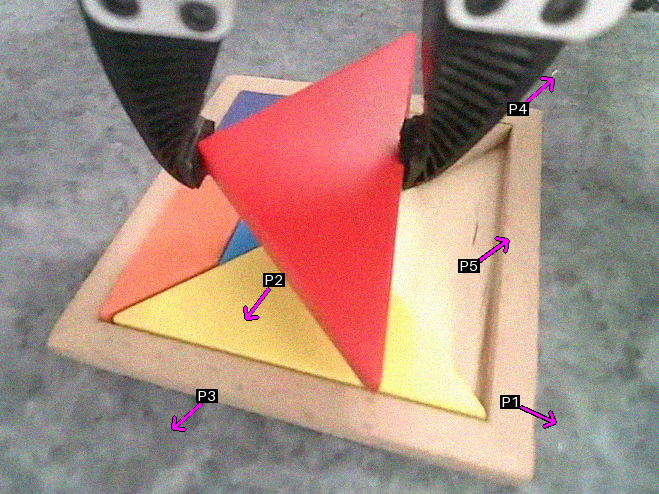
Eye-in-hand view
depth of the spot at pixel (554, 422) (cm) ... 11
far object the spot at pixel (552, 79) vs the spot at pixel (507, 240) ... spot at pixel (552, 79)
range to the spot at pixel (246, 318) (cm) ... 12
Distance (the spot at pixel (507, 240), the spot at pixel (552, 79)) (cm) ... 9
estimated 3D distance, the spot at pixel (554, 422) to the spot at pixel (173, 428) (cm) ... 9
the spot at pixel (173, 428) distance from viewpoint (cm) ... 12
